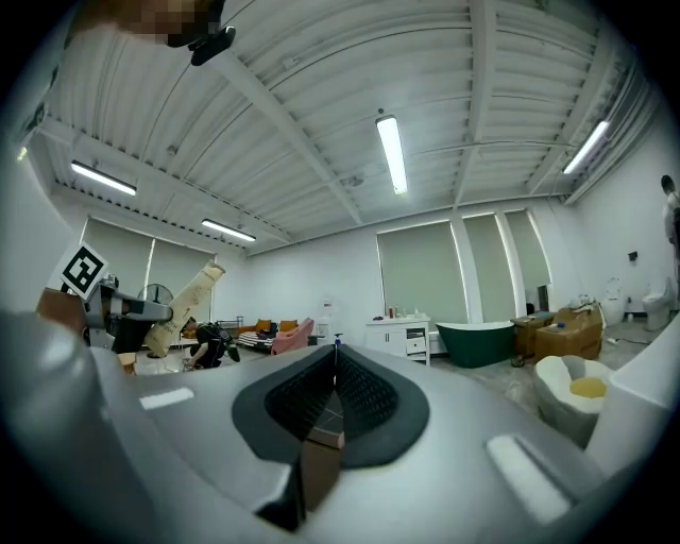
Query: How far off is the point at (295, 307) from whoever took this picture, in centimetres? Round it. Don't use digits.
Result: Three hundred sixty-nine centimetres.
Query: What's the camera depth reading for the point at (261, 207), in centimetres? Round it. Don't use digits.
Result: Two hundred seventy centimetres.
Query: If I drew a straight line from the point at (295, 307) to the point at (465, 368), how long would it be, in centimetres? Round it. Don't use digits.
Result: Three hundred forty-six centimetres.
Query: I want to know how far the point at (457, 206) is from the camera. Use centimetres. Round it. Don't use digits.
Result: Two hundred fifty-eight centimetres.
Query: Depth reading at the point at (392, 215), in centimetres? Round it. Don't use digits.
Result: Two hundred ninety-two centimetres.
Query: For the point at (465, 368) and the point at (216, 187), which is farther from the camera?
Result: The point at (216, 187).
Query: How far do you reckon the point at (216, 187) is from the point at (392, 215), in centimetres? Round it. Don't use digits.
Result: Three hundred nine centimetres.
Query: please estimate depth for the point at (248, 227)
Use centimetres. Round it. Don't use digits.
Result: Three hundred thirty-eight centimetres.
